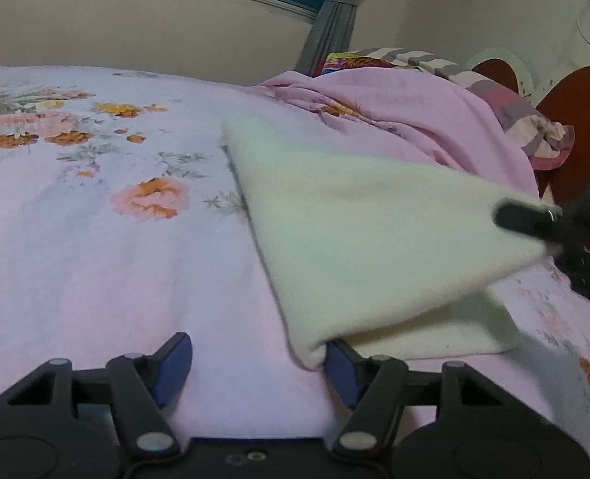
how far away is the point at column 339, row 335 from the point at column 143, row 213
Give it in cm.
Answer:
13.9 cm.
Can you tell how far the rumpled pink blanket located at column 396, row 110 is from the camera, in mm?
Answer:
658 mm.
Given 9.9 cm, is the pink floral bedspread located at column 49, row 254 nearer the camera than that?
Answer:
No.
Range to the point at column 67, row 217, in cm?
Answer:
16.9 cm.
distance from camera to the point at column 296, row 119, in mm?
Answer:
629 mm.
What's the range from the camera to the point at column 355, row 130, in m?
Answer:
0.648 m.
